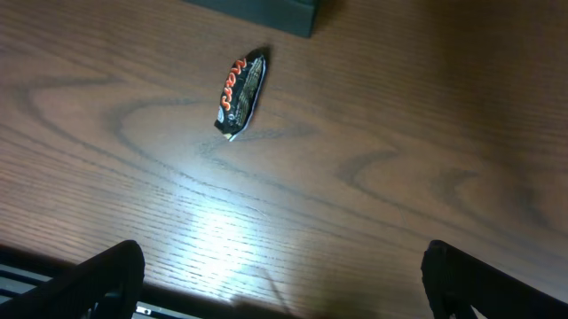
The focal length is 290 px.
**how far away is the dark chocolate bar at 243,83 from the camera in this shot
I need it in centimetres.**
Approximately 24.8 cm.

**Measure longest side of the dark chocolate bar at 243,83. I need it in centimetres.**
8.7 cm.

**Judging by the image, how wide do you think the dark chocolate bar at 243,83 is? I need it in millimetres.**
I'd say 32 mm.

